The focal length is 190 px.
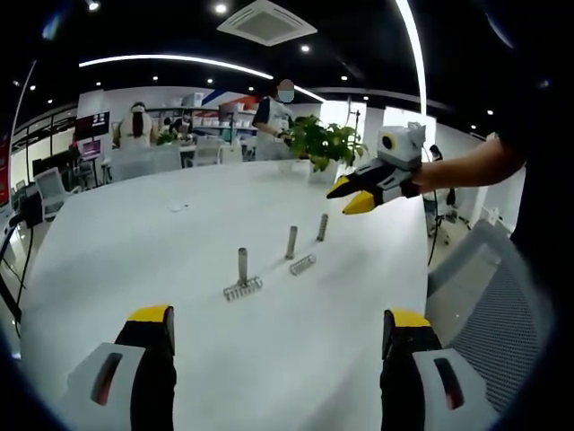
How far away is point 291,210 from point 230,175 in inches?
19.24

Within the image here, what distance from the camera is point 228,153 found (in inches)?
119.74

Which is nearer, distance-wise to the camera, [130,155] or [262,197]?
[262,197]

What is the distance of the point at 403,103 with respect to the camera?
135.06 inches

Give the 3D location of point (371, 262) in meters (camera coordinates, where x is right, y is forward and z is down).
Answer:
(0.164, 0.323, 0.073)

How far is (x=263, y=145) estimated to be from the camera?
1534 mm

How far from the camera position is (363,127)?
4.35 m

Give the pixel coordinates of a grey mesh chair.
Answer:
(489, 287)

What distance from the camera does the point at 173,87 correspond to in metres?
3.31

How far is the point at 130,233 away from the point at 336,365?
44.3cm

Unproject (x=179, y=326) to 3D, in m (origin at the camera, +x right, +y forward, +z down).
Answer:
(-0.117, 0.168, 0.116)

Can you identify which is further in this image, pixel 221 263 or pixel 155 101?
pixel 155 101

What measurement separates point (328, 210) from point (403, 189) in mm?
303

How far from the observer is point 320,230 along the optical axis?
0.38m

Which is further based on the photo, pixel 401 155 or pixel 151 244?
pixel 151 244

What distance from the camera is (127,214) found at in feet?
1.29

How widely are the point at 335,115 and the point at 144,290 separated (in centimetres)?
565.6

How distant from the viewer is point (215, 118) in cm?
433.3
